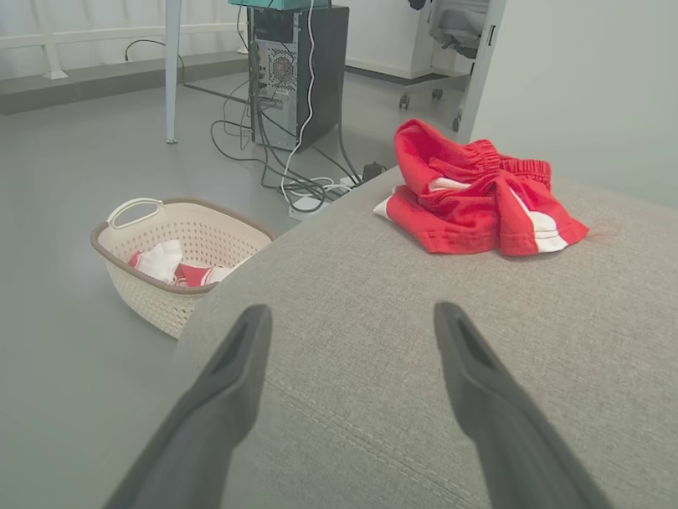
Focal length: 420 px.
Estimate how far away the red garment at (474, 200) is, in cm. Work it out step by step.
Actual size ≈ 17.2 cm
Edges: (405, 181), (586, 233)
Size in the image = √((586 − 405)² + (233 − 181)²) = 188 px
Distance from the camera = focal length × actual size ÷ size in the image = 420 × 17.2 ÷ 188 = 38.4 cm
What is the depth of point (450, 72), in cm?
292.9
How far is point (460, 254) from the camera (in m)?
0.350
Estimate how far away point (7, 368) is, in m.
0.685
